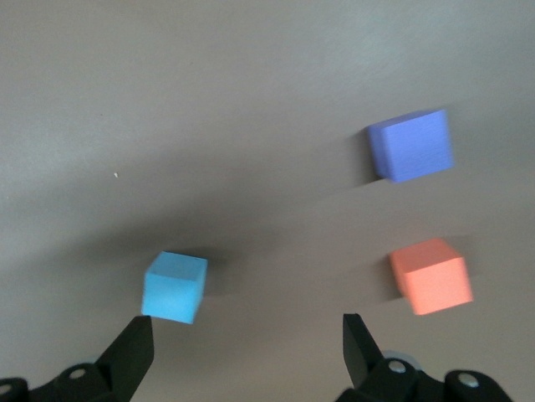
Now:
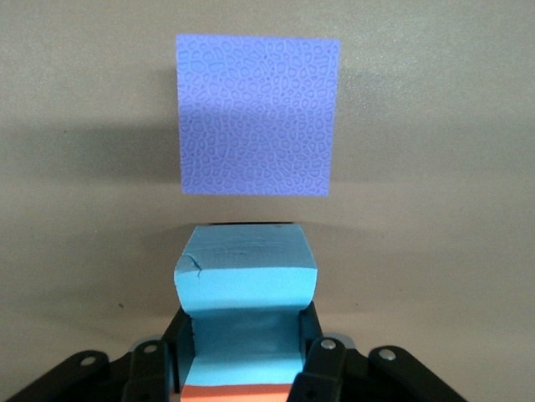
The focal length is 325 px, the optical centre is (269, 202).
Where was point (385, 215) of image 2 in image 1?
[471, 168]
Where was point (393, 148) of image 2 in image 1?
[466, 135]
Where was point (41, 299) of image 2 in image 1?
[314, 257]
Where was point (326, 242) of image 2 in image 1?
[445, 189]
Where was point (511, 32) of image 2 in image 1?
[509, 66]
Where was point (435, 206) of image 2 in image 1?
[496, 155]
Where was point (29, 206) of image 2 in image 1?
[304, 213]
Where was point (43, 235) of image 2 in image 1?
[311, 225]
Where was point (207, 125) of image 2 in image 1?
[404, 155]
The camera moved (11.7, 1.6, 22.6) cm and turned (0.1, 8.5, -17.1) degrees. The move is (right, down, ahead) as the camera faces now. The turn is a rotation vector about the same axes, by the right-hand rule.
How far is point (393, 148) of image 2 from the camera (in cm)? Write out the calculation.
Same point in image 1: (466, 135)
Lens distortion: small
Without the rotation = (466, 135) rotated by (-0.1, -8.5, 17.1) degrees = (415, 190)
Shift in y = 190 - 148 = 42 px
Pixels from centre = 190 - 202 = -12 px
Depth = (focal length * move down - pixels from centre * move ahead) / shift = (325 * 1.6 - (-12) * 22.6) / 42 = (520 - (-271.2)) / 42 = 791.2 / 42 = 18.8 cm
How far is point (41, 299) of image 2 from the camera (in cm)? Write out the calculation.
Same point in image 1: (314, 257)
Lens distortion: small
Without the rotation = (314, 257) rotated by (-0.1, -8.5, 17.1) degrees = (248, 261)
Shift in x = 248 - 41 = 207 px
Pixels from centre = 248 - 269 = -21 px
Depth = (focal length * move right - pixels from centre * move ahead) / shift = (325 * 11.7 - (-21) * 22.6) / 207 = (3802.5 - (-474.6)) / 207 = 4277.1 / 207 = 20.7 cm
